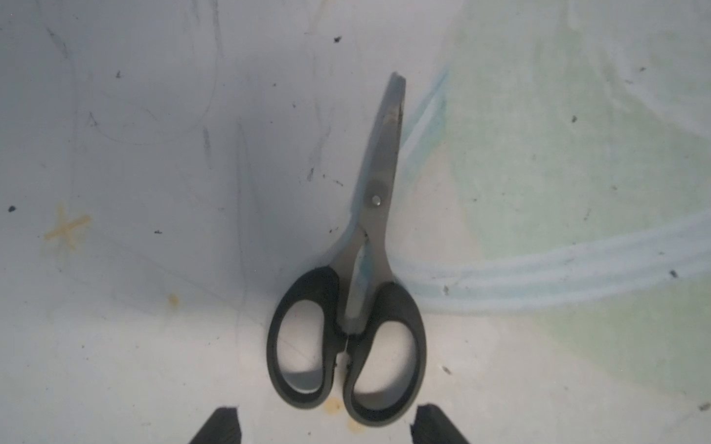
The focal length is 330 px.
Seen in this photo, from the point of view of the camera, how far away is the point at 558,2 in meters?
0.110

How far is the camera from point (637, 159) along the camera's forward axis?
0.378 ft

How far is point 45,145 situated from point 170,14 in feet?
0.241

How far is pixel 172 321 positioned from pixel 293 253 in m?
0.060

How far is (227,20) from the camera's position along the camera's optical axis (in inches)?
4.54

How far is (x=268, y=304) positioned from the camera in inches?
5.04

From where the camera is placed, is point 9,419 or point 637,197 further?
point 9,419

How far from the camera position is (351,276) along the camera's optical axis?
12.4cm

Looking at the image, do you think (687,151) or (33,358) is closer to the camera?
(687,151)

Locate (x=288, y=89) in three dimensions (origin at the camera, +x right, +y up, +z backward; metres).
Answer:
(-0.025, 0.045, -0.117)

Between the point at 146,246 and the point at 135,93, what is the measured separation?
5.7cm

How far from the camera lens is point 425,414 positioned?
8.8cm

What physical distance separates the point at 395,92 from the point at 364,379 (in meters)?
0.101

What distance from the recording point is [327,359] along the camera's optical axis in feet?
0.416

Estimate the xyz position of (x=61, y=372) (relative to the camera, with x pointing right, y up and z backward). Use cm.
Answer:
(-13.4, -6.4, -13.7)

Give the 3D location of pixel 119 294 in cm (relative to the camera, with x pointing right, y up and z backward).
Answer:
(-10.0, -2.9, -13.1)

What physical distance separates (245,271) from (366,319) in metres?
0.050

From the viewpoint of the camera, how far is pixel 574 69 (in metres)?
0.113

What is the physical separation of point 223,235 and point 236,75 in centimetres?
5.7

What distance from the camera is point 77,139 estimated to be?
0.124m
